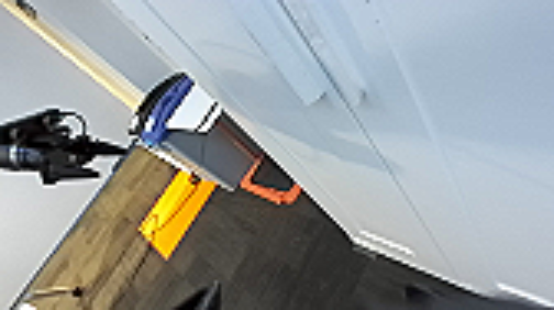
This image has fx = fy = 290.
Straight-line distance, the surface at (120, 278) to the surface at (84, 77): 1.44 m.
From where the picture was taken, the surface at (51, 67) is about 1.82 m away.
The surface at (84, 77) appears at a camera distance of 1.95 m.
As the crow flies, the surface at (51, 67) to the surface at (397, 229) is 2.17 m.
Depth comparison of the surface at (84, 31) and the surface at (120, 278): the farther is the surface at (120, 278).
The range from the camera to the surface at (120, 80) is 2.01 m.
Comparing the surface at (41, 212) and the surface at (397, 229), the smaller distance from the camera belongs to the surface at (397, 229).
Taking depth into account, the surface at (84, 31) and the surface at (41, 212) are 1.18 m apart.
